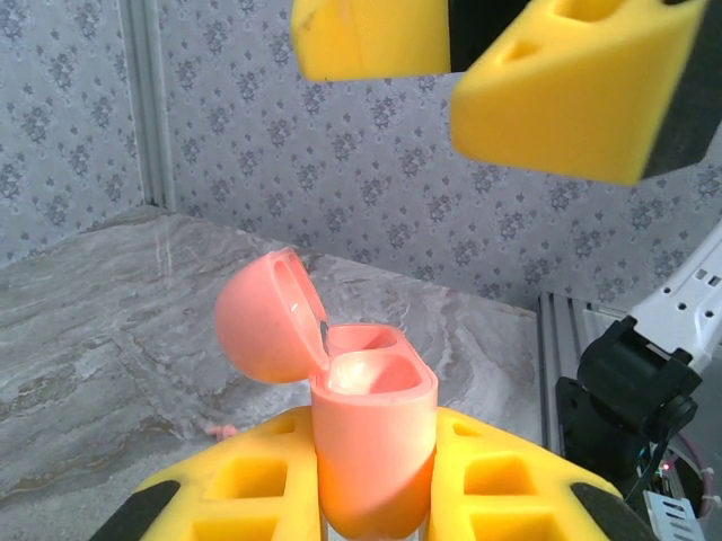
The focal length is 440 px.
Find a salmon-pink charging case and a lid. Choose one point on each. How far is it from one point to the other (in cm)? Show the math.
Salmon-pink charging case: pixel (364, 400), depth ≈ 6.6 cm
Lid: pixel (272, 326), depth ≈ 6.4 cm
Difference in the image plane ≈ 1.7 cm
Depth difference = 6.6 - 6.4 = 0.2 cm
Total distance = √(difference in the image plane² + depth difference²) = √(1.7² + 0.2²) = 1.7 cm
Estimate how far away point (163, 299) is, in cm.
57.7
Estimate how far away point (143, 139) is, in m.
0.79
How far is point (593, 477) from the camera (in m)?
0.06
